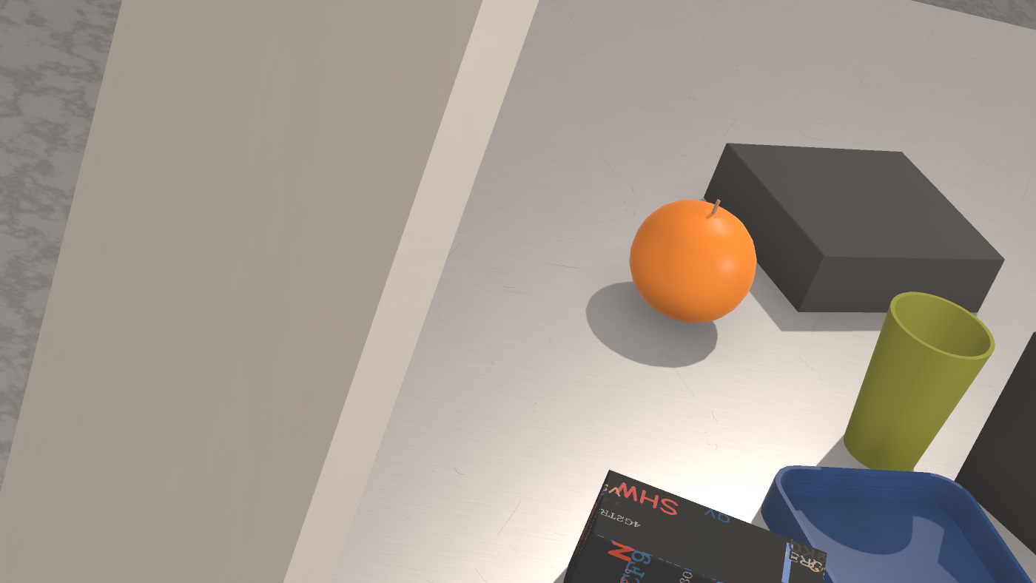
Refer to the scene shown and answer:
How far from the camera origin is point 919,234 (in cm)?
158.6

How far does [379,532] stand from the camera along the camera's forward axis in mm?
1195

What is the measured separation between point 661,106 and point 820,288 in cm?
27.2

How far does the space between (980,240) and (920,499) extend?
295mm

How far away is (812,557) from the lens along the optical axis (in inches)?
46.35

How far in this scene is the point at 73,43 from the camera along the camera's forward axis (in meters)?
3.356

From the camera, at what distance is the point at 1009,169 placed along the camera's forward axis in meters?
1.854

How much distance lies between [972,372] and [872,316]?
0.705ft

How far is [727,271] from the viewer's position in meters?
1.435

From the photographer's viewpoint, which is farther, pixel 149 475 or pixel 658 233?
pixel 658 233

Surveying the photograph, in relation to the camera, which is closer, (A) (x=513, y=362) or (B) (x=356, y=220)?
(B) (x=356, y=220)

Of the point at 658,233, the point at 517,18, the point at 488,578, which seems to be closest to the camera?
the point at 517,18

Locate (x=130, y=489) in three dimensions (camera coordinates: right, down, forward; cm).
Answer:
(-24.8, 12.7, 141.9)

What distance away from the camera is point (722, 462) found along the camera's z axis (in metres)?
1.355

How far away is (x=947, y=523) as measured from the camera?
1372 millimetres

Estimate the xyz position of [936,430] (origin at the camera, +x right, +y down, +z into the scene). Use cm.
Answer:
(26.2, 8.7, 138.8)

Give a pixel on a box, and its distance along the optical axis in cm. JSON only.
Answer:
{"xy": [852, 228], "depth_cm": 156.1}

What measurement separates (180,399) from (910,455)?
457 millimetres
